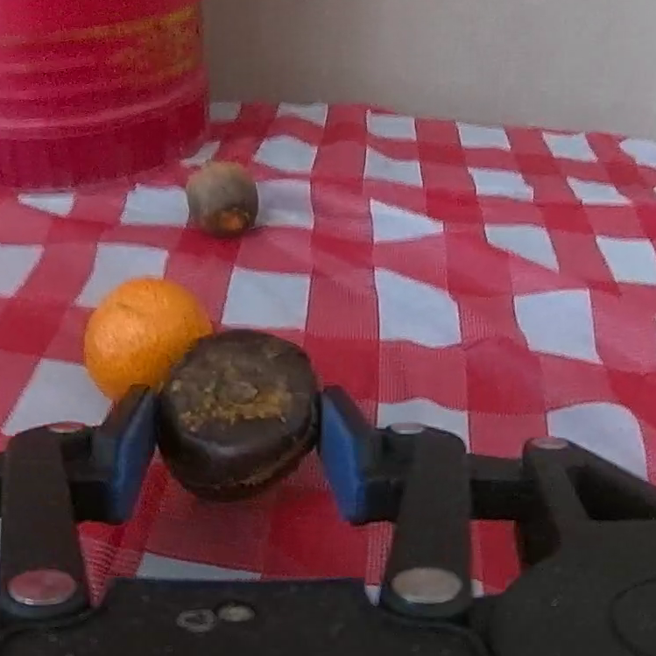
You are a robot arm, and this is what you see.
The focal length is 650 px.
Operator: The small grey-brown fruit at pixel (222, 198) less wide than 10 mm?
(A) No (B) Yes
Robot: (A)
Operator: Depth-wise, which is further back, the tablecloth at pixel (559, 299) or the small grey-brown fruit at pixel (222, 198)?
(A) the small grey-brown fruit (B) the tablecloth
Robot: (A)
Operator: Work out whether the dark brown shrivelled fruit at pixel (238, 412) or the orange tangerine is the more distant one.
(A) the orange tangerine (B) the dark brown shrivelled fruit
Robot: (A)
